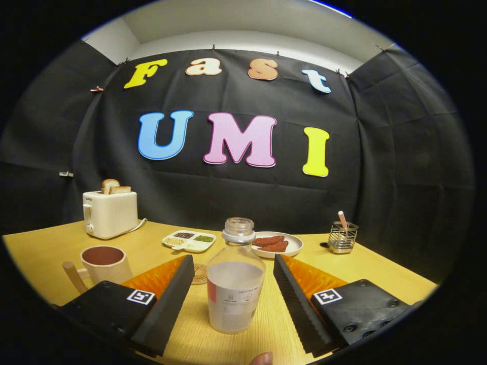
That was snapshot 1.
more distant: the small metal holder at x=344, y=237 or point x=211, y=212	point x=211, y=212
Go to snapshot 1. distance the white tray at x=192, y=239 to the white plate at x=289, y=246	0.311 m
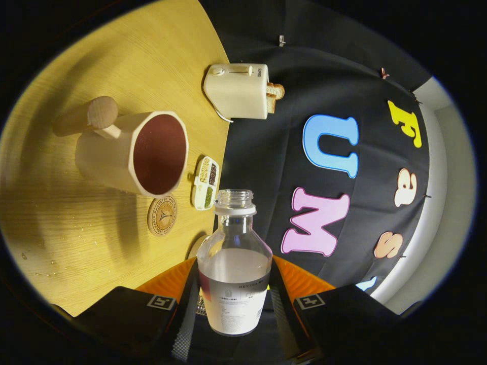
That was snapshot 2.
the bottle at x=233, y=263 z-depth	0.100 m
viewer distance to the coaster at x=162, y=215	0.251 m
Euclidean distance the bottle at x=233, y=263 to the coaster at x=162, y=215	0.200 m
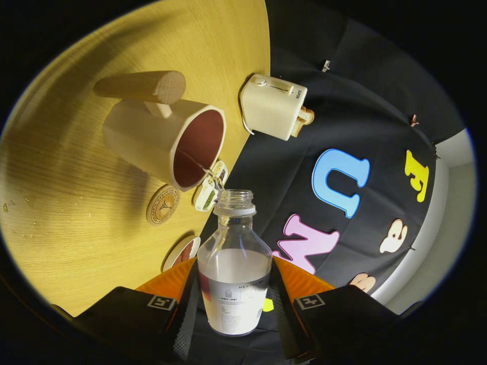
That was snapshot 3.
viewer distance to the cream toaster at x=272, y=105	0.357 m
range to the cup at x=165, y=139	0.085 m
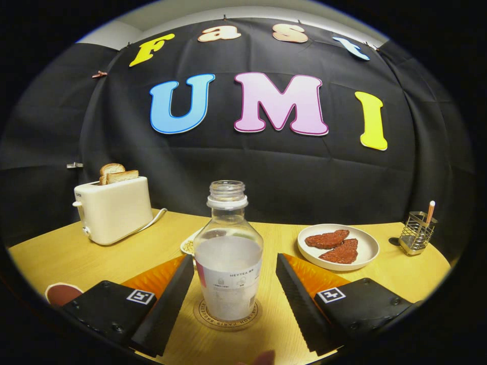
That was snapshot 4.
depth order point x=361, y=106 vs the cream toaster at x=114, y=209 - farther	point x=361, y=106
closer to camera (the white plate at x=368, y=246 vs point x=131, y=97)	the white plate at x=368, y=246
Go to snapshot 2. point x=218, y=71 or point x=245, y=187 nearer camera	point x=218, y=71
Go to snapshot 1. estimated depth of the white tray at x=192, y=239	0.471 m
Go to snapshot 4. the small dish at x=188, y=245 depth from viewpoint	0.319 m
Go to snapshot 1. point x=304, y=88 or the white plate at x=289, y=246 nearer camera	the white plate at x=289, y=246
